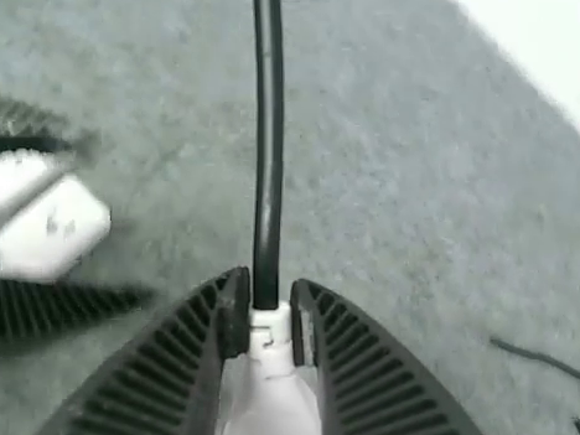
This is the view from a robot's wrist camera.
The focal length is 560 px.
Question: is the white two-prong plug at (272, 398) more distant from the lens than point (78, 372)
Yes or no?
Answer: No

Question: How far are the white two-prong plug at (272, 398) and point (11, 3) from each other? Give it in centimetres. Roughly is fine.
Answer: Estimated: 30 centimetres.

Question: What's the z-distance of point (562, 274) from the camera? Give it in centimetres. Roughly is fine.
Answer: Its depth is about 39 centimetres.

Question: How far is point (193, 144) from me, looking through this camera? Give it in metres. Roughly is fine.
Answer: 0.33 metres, roughly.

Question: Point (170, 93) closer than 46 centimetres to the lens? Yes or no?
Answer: Yes

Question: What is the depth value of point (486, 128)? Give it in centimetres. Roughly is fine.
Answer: Estimated at 41 centimetres.

